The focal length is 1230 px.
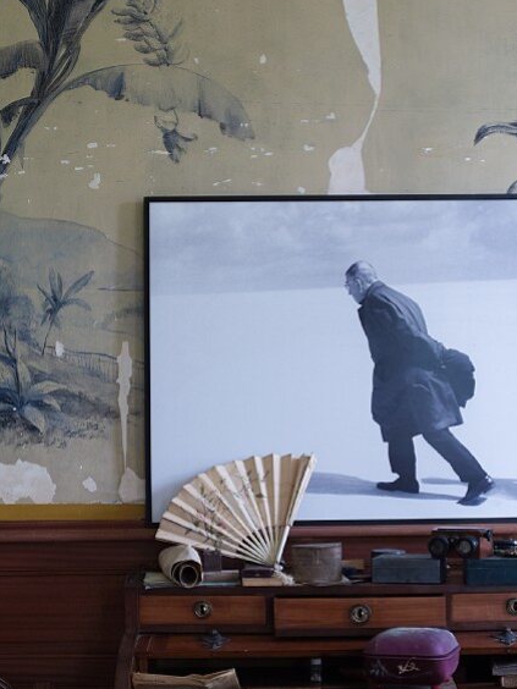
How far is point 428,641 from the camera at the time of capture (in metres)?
3.07

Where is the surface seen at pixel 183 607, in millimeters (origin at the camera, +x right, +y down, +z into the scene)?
(-202, 712, 3309)

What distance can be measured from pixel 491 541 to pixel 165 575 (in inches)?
36.1

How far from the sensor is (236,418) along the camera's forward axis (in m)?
3.69

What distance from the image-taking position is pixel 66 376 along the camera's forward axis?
3740 millimetres

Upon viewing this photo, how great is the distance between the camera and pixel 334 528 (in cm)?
363

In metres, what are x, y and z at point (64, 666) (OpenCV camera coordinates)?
(-0.58, 0.97, 3.69)

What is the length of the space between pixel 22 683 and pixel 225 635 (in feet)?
2.50

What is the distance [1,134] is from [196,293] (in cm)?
76

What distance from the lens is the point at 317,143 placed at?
3.77 m

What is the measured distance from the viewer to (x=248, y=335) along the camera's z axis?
12.2 ft

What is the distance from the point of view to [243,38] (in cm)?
381

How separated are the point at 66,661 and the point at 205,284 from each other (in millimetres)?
1211

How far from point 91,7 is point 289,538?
1.71 meters

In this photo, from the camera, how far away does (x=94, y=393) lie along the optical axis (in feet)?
12.2

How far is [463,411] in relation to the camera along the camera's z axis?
3.67 metres

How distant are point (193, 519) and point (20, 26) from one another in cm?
159

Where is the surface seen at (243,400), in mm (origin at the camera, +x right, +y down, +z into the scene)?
(-44, 168, 3700)
